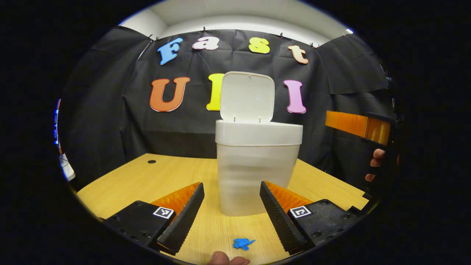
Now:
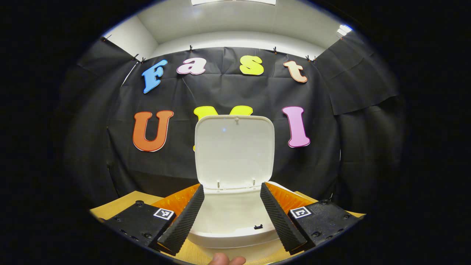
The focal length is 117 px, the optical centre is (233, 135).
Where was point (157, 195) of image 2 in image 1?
[169, 154]
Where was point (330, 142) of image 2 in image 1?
[324, 115]
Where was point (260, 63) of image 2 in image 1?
[267, 44]
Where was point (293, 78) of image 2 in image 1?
[295, 59]
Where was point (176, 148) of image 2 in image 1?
[191, 107]
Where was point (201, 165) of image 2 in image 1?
[223, 105]
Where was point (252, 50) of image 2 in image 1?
[260, 33]
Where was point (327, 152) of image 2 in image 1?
[320, 123]
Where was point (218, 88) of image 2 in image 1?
[229, 61]
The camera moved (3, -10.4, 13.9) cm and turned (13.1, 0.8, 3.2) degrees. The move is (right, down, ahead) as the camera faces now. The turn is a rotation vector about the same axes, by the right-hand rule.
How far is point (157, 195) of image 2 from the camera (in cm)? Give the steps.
Match in image 1: (169, 154)
Lens distortion: too large to triangulate
Depth by eye ≈ 52.0 cm
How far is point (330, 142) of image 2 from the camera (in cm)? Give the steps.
Match in image 1: (324, 115)
Lens distortion: too large to triangulate
Depth by eye ≈ 59.3 cm
